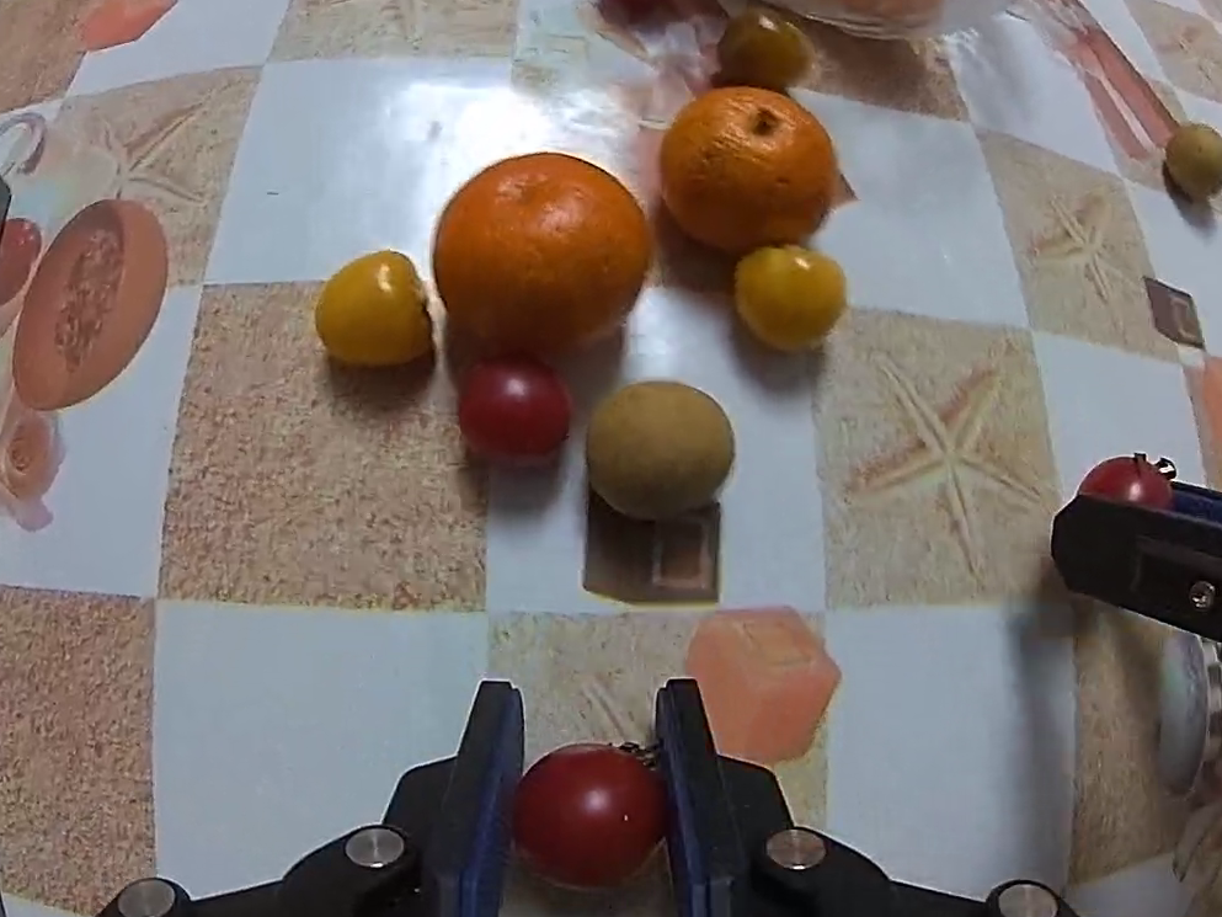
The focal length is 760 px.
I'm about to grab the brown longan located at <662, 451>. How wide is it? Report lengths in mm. About 25 mm.
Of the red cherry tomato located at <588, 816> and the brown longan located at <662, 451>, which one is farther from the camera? The brown longan, by depth.
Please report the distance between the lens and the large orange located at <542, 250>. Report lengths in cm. 11.7 cm.
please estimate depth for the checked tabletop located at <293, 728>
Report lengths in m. Depth: 0.124 m.
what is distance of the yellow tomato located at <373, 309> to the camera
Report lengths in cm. It's about 12.6 cm away.
